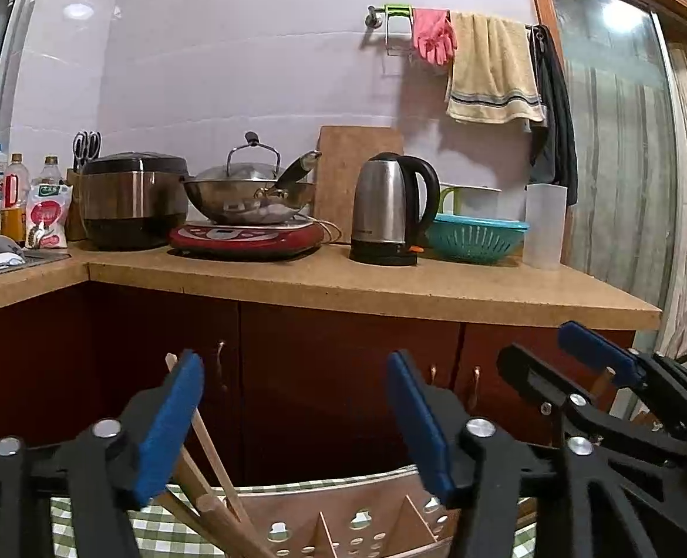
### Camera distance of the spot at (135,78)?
42.0 inches.

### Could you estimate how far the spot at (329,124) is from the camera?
40.7 inches.

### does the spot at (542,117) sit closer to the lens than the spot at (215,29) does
Yep.

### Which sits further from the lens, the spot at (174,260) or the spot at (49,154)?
The spot at (49,154).

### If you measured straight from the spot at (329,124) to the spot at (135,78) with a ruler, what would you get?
31.7 inches.

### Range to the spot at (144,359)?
24.8 inches.

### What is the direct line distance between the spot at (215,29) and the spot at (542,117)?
43.6 inches.

